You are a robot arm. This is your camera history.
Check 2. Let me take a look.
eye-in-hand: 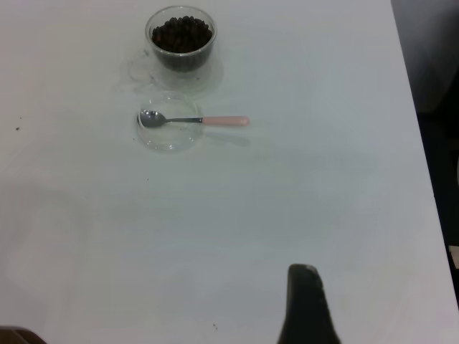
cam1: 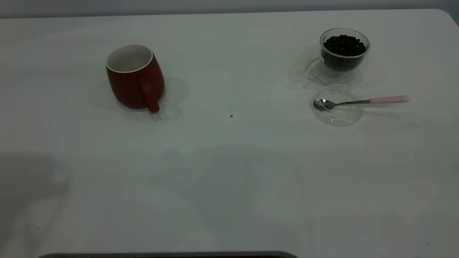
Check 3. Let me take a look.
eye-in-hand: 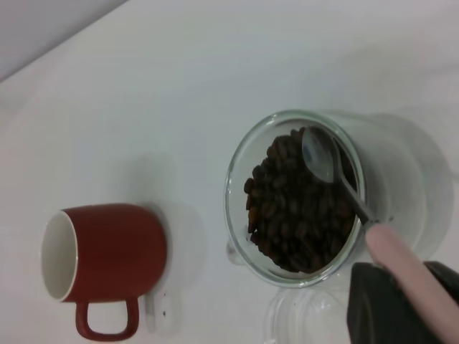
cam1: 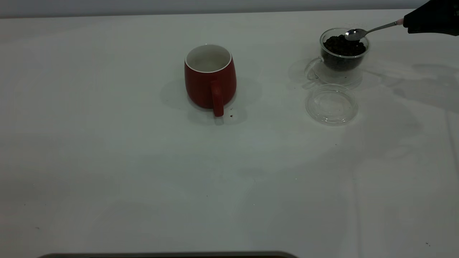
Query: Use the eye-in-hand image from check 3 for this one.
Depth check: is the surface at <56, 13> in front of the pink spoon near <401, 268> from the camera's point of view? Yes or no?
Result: No
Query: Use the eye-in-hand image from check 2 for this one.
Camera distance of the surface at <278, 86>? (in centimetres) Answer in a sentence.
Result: It's about 59.2 cm away.
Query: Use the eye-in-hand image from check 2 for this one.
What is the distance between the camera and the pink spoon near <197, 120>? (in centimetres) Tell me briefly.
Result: 56.1 cm from the camera.
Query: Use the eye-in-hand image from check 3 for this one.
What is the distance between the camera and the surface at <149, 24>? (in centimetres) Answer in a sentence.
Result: It's 45.9 cm away.
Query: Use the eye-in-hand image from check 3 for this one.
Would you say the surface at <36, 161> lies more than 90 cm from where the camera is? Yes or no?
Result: No
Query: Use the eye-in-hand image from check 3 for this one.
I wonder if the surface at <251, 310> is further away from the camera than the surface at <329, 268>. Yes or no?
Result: Yes
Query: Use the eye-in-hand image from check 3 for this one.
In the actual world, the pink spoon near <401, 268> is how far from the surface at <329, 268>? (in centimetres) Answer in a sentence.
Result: I'd say 8.1 cm.
